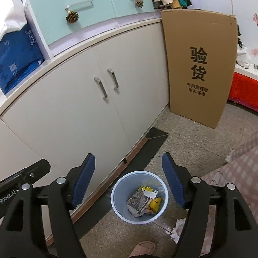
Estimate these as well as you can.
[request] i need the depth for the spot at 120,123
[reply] Its depth is about 65.7 centimetres.
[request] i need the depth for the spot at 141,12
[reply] Its depth is about 51.9 centimetres.
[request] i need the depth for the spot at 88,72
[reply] Its depth is about 40.3 centimetres.
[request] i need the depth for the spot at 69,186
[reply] Its depth is about 7.1 centimetres.
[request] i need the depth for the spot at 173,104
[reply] Its depth is about 99.1 centimetres.
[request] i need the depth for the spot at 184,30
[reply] Its depth is about 49.6 centimetres.
